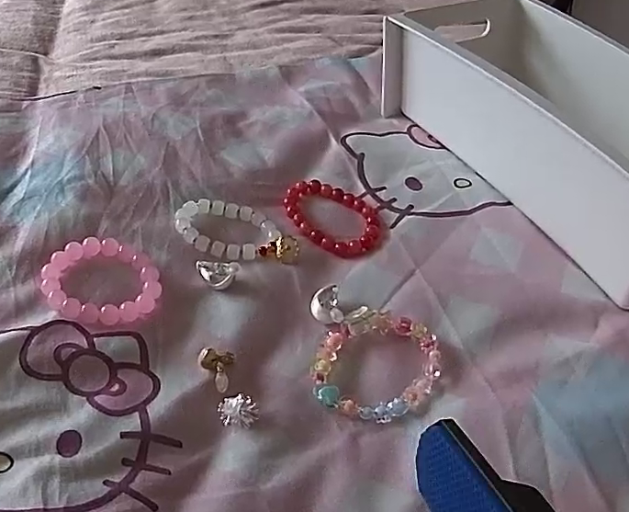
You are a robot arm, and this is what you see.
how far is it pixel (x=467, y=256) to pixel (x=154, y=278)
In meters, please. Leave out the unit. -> 0.211
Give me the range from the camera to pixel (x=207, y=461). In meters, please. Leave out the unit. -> 0.260
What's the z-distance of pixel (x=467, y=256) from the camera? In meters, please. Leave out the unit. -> 0.383
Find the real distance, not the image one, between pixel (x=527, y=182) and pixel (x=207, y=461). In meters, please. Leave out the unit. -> 0.298
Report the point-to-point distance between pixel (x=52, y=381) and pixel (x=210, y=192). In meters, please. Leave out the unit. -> 0.190
